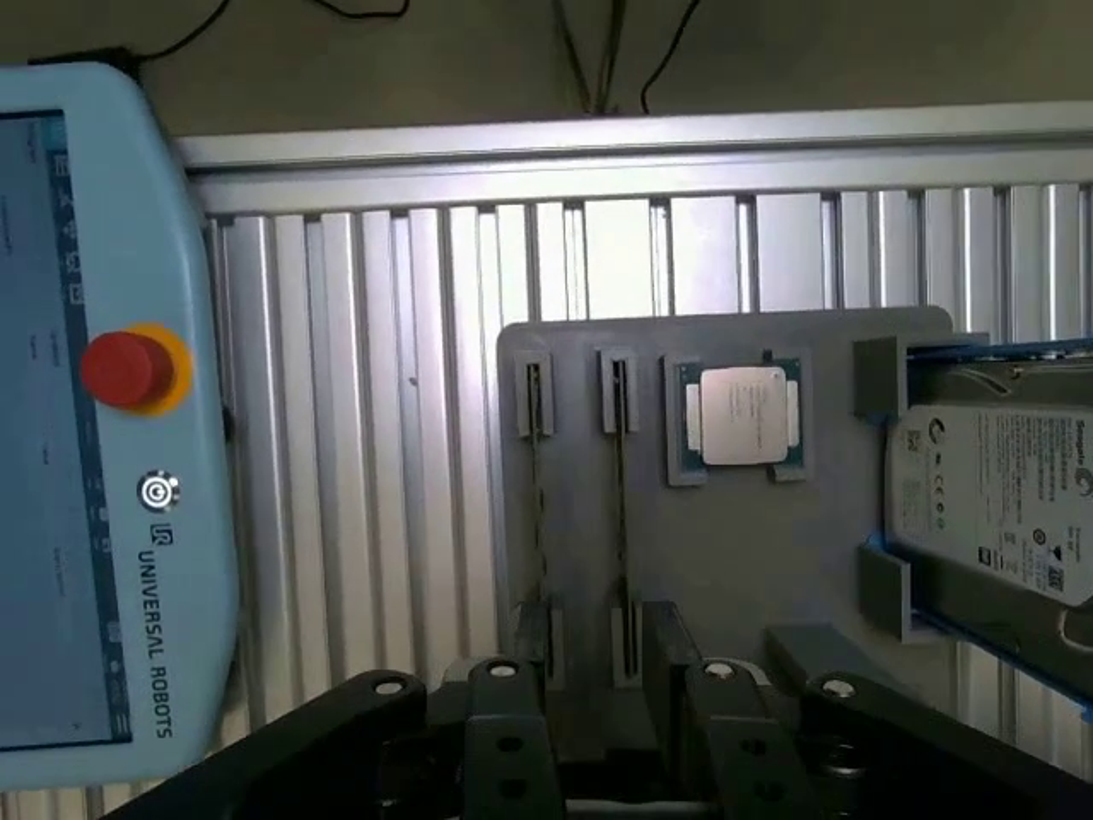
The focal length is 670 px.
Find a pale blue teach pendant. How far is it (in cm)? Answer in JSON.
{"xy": [105, 427], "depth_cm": 26.9}
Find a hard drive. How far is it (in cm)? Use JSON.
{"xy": [1001, 494], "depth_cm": 22.5}
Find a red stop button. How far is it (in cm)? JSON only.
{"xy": [125, 368], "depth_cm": 24.9}
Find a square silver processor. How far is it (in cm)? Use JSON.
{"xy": [745, 414], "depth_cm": 29.1}
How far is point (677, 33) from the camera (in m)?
1.131
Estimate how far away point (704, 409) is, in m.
0.291
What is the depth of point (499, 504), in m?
0.316
